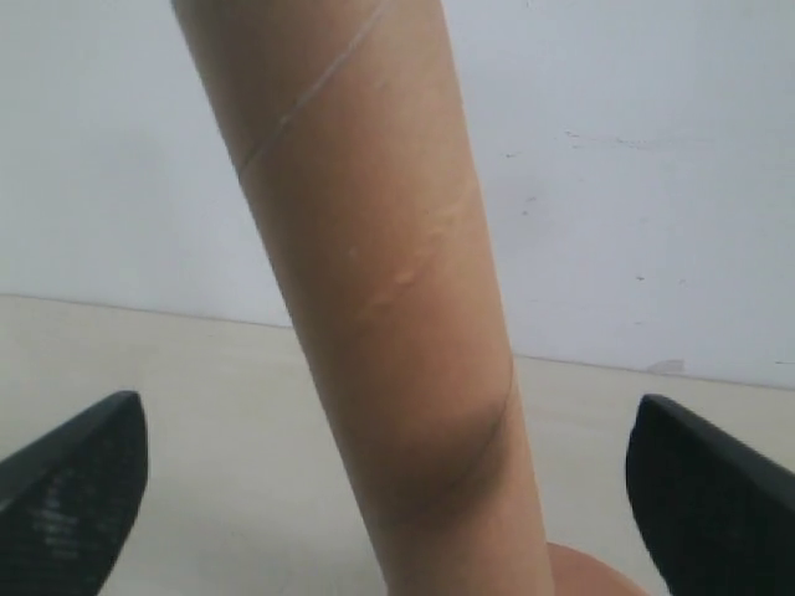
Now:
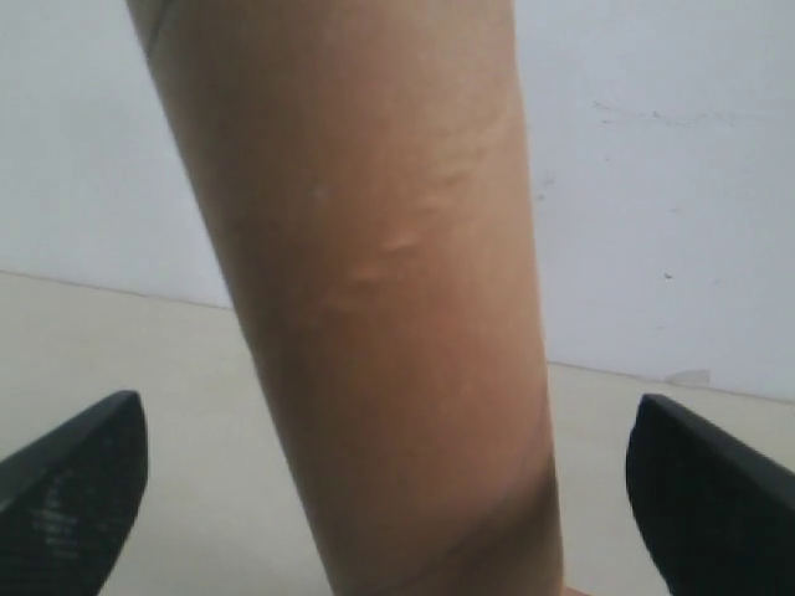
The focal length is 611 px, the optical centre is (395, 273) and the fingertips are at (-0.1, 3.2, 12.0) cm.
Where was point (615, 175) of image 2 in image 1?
[587, 191]
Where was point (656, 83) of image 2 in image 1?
[617, 113]
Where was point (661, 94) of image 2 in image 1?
[622, 123]
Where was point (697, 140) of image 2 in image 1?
[656, 161]
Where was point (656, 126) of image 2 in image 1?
[620, 149]
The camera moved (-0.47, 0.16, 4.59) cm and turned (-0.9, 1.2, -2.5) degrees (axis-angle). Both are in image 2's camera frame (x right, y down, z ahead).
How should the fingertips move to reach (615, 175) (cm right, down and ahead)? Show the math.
Match in image 1: (587, 191)
Lens distortion: small
With the camera's turn undone = (587, 191) rotated by (0.9, -1.2, 2.5) degrees = (577, 190)
Disparity in x = 577 - 615 = -38 px
Pixels from centre = 577 - 395 = 182 px
Depth = (focal length × move right - pixels from centre × move ahead) / disparity = (611 × (-0.47) - 182 × 4.59) / (-38) = (-287.17 - 835.38) / (-38) = -1122.55 / (-38) = 29.5 cm
Right of the camera = (x - centre x) × depth / focal length = (615 - 395) × 29.5 / 611 = 10.6 cm
Down from the camera = (y - centre y) × depth / focal length = (175 - 273) × 29.5 / 611 = -4.7 cm
From the fingertips = (right, down, depth) - fingertips = (10.6, -4.7, 29.5) - (-0.1, 3.2, 12.0) = (10.7, -7.9, 17.5) cm
Between the fingers? no
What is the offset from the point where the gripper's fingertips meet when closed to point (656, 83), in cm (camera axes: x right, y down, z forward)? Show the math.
Match in image 1: (617, 113)
Lens distortion: small
With the camera's turn undone = (617, 113) rotated by (0.9, -1.2, 2.5) degrees = (610, 113)
Disparity in x = 610 - 656 = -46 px
Pixels from centre = 610 - 395 = 215 px
Depth = (focal length × move right - pixels from centre × move ahead) / disparity = (611 × (-0.47) - 215 × 4.59) / (-46) = (-287.17 - 986.85) / (-46) = -1274.02 / (-46) = 27.7 cm
Right of the camera ≈ 11.6 cm
Down from the camera ≈ -8.5 cm
From the fingertips = (right, down, depth) - fingertips = (11.6, -8.5, 27.7) - (-0.1, 3.2, 12.0) = (11.7, -11.7, 15.7) cm
Between the fingers? no
